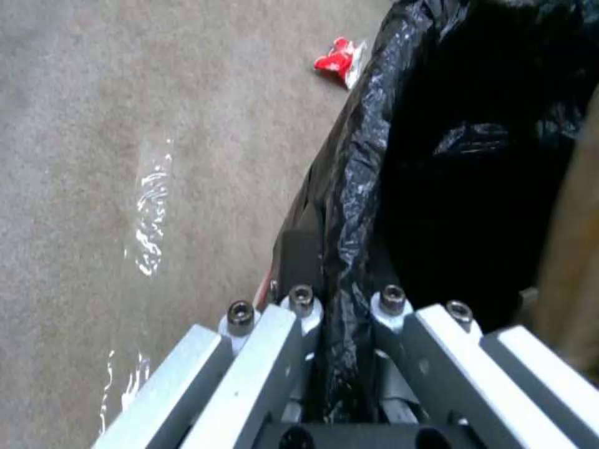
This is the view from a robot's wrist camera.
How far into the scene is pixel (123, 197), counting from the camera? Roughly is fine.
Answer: 40 cm
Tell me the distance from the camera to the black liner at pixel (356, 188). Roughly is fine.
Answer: 11 cm
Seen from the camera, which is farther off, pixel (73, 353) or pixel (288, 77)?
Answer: pixel (288, 77)
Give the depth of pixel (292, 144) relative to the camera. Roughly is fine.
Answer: 58 cm
